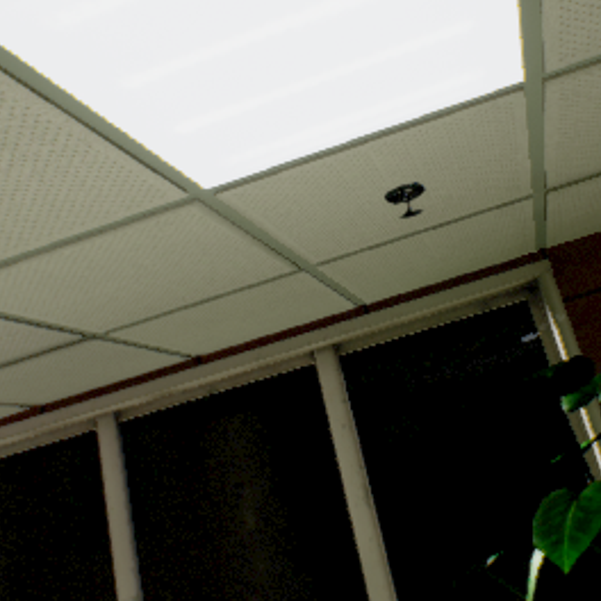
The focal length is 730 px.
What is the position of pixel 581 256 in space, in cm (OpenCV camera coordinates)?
(148, -24, 368)

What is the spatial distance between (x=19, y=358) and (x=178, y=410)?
1193 millimetres

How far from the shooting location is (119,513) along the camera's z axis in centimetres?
440

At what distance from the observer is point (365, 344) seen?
13.6ft

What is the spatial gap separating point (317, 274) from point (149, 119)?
65.4 inches

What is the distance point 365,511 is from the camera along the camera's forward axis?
13.0 feet

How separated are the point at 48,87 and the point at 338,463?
118 inches

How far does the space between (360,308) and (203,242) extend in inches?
65.1

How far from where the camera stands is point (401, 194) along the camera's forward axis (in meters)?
2.46

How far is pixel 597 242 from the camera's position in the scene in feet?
12.0

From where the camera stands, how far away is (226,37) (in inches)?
56.5

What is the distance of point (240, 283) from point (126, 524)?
6.46ft

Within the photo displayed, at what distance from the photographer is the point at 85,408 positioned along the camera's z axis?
14.5 ft

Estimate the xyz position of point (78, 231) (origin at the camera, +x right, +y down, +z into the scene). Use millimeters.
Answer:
(-641, -220, 2210)

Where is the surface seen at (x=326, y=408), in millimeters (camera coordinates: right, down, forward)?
(164, 565, 4114)

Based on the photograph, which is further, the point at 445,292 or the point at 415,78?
the point at 445,292

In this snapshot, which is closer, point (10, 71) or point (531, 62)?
point (10, 71)

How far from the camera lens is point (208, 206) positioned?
225 cm

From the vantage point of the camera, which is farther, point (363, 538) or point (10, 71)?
point (363, 538)

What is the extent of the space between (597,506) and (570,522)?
0.10m

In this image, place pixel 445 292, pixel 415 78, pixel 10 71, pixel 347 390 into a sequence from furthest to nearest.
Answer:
pixel 347 390 > pixel 445 292 > pixel 415 78 > pixel 10 71

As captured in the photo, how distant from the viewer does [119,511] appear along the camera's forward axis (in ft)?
14.5

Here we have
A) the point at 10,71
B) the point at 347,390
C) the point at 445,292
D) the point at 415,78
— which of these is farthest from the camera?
the point at 347,390
